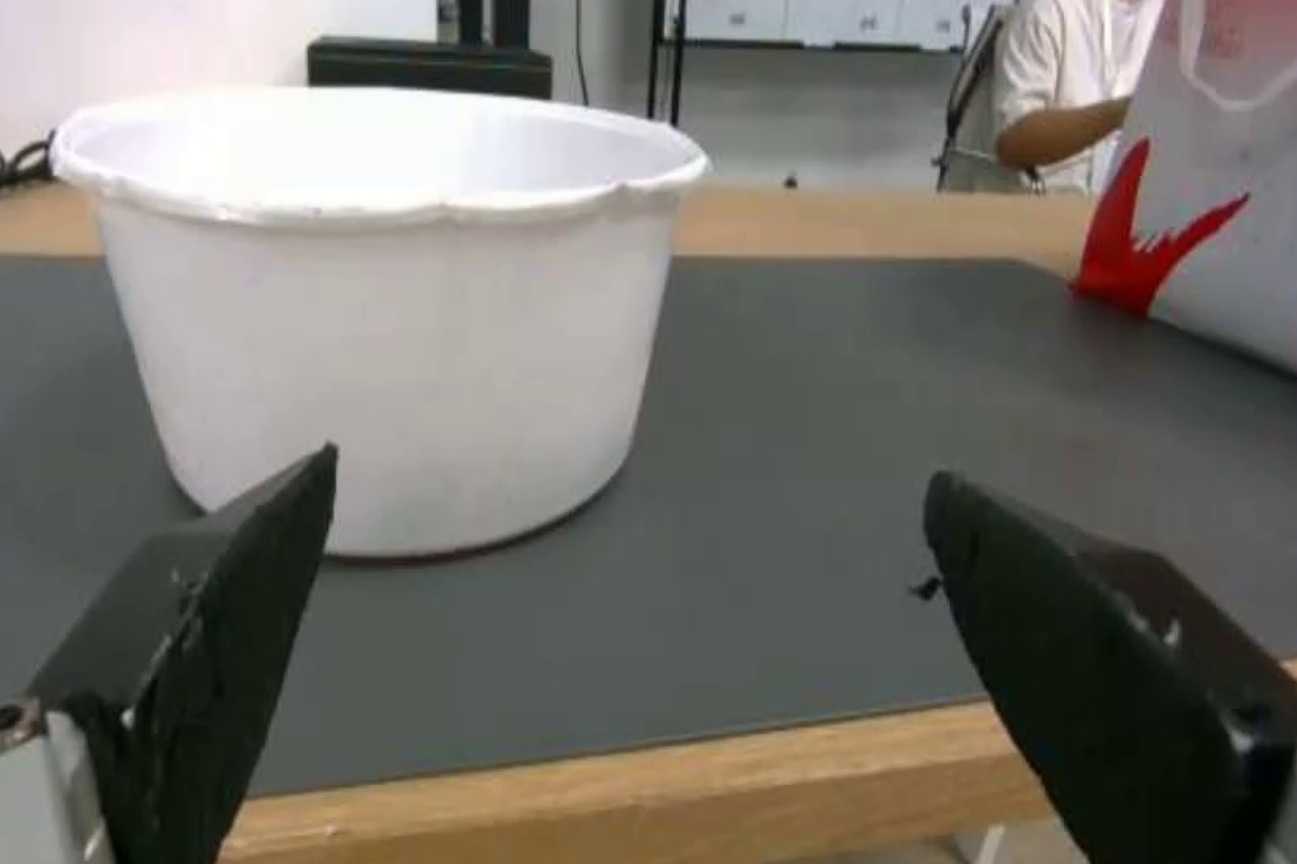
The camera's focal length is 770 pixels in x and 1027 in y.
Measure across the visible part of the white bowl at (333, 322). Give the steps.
Actual size: about 17.7 cm
Edge pixels: (126, 322), (655, 322)
Size in pixels = 655 - 126 = 529 px
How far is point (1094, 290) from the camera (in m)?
0.55
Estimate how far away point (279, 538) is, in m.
0.11
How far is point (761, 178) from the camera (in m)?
3.00
